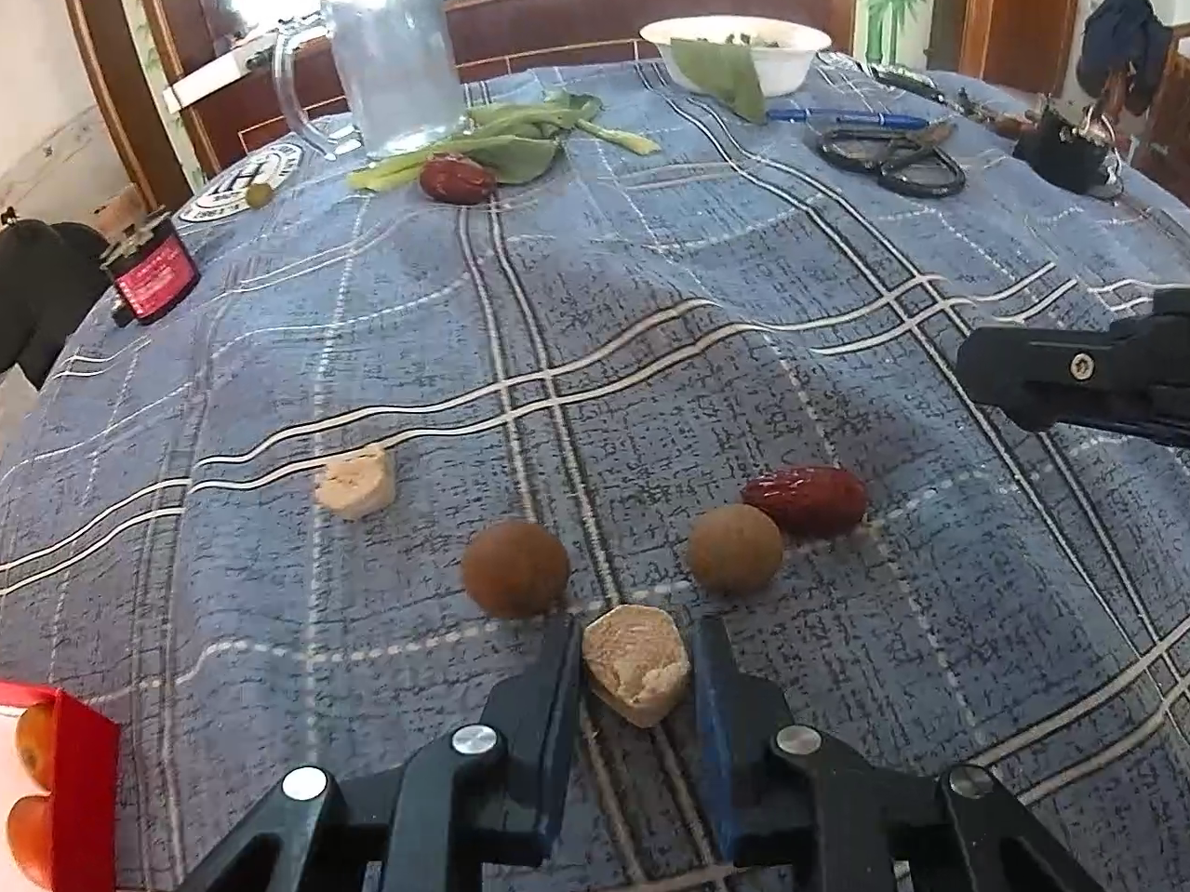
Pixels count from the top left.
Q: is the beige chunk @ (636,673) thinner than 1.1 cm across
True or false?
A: false
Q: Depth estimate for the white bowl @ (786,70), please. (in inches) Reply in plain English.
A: In camera coordinates, the white bowl @ (786,70) has a depth of 13.1 in.
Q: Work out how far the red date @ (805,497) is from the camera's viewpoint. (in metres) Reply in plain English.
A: The z-distance from the camera to the red date @ (805,497) is 0.138 m.
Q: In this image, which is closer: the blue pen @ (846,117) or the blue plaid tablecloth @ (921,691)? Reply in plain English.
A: The blue pen @ (846,117) and the blue plaid tablecloth @ (921,691) differ in depth, and the closer of them is the blue plaid tablecloth.
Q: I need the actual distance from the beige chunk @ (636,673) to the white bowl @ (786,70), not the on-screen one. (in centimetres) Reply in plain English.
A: Going straight from the beige chunk @ (636,673) to the white bowl @ (786,70) covers 42.4 cm.
